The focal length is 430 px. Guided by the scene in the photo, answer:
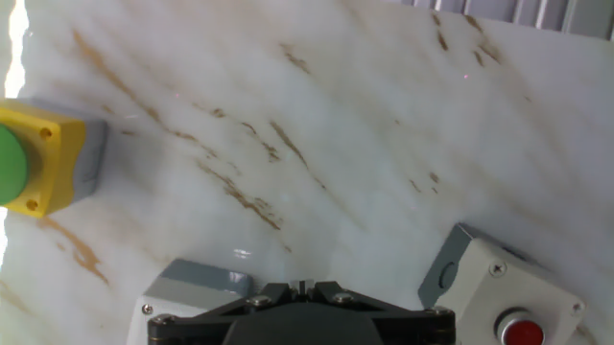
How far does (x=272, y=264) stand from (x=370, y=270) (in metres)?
0.084

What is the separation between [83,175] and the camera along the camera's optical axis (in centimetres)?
34.2

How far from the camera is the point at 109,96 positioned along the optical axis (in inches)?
14.00

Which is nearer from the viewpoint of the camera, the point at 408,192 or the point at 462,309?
the point at 462,309

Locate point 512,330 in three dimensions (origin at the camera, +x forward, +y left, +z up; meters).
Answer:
(0.277, -0.129, -0.103)

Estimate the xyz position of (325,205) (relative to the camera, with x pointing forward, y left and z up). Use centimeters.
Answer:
(36.5, -1.3, -3.1)

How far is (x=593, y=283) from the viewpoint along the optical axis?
0.367m

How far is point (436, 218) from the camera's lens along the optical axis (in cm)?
36.3

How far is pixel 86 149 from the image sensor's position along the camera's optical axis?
0.334 m

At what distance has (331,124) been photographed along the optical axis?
1.161 ft

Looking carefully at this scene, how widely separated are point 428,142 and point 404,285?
0.407 ft

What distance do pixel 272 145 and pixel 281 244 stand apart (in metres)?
0.086

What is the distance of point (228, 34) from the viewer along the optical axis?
0.345 metres

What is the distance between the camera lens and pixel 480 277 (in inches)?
11.31

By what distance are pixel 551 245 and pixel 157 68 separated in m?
0.356

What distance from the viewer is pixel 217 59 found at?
349 mm

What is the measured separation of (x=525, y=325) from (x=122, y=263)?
317mm

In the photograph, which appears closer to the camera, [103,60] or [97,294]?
[103,60]

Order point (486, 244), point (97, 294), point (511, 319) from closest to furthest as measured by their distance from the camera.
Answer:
point (511, 319) < point (486, 244) < point (97, 294)

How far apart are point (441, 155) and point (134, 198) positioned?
0.259m

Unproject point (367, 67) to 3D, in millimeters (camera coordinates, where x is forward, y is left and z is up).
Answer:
(346, -46, 81)

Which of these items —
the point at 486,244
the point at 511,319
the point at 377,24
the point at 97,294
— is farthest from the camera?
the point at 97,294

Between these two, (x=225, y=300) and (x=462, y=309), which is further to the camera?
(x=225, y=300)
